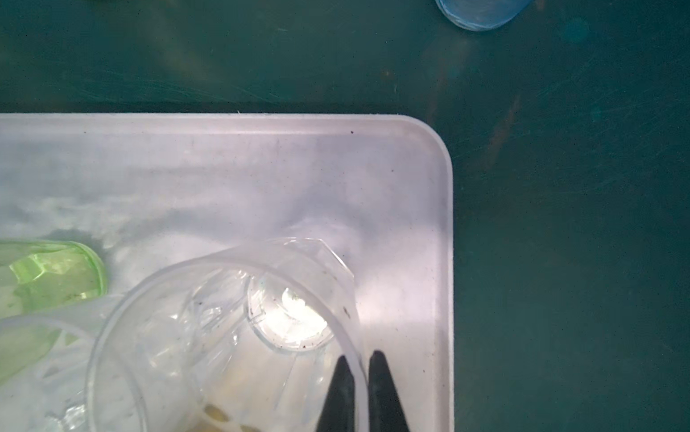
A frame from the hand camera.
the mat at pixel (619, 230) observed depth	19.7 cm
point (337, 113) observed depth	20.0 cm
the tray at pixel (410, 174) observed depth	19.7 cm
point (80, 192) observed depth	20.1 cm
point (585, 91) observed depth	19.7 cm
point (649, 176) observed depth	19.7 cm
